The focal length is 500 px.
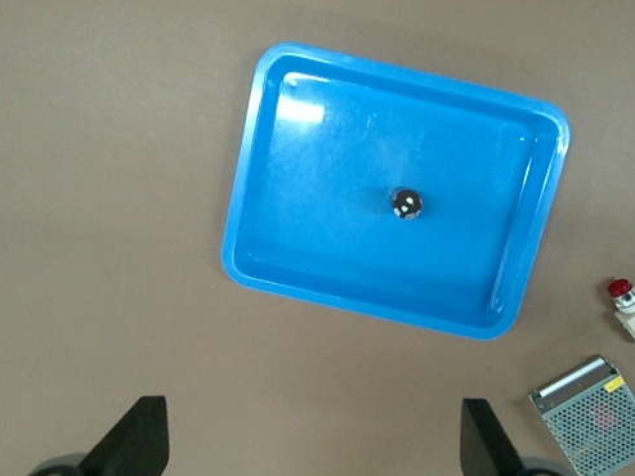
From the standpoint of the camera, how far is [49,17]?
21.65 inches

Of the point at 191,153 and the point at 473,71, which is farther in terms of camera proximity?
the point at 191,153

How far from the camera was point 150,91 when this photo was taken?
55.6 cm

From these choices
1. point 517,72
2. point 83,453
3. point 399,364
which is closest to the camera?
point 517,72

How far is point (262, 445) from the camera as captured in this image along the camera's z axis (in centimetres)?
62.7

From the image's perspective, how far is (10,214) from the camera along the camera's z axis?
1.948ft

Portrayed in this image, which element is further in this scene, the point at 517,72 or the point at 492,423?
the point at 517,72

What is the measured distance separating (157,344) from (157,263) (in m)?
0.10

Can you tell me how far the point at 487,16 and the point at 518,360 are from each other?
1.286 ft

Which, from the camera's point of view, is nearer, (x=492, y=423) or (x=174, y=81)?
(x=492, y=423)

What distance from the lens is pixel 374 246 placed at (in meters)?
0.57

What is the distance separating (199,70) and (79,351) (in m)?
0.37

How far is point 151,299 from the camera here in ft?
1.97

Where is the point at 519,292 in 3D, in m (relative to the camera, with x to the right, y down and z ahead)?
(0.222, 0.060, 0.535)

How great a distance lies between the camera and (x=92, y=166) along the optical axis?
0.58m

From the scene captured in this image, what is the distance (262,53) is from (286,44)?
0.05m

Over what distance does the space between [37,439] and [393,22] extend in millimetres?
662

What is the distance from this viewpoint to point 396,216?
560mm

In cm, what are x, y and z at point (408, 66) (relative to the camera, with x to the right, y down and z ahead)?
(9.9, -18.5, 53.1)

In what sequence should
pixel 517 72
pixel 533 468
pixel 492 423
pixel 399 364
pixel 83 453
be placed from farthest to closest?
pixel 83 453, pixel 399 364, pixel 517 72, pixel 492 423, pixel 533 468

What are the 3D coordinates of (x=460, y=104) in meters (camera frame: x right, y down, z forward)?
(0.152, -0.142, 0.522)

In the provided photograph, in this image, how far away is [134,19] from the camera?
54.4cm

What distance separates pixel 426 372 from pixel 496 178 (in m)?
0.24
